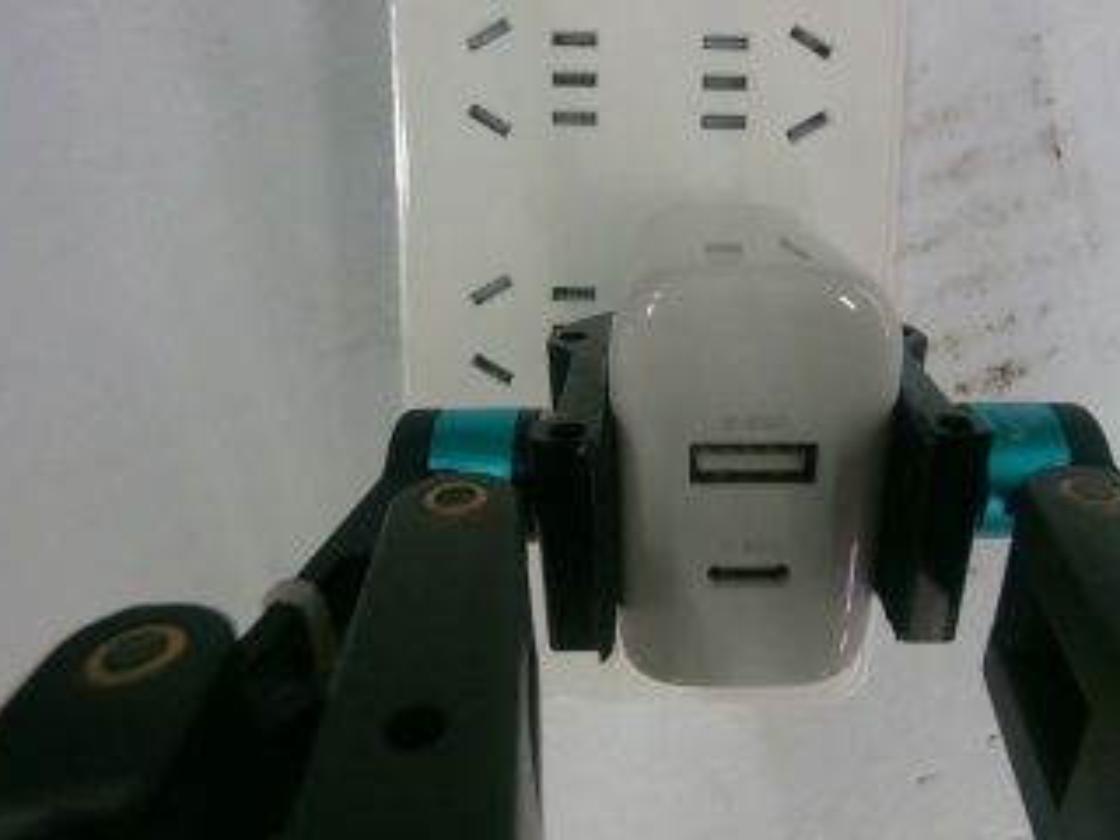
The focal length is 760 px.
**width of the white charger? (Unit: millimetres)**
24 mm

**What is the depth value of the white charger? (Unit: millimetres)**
68 mm

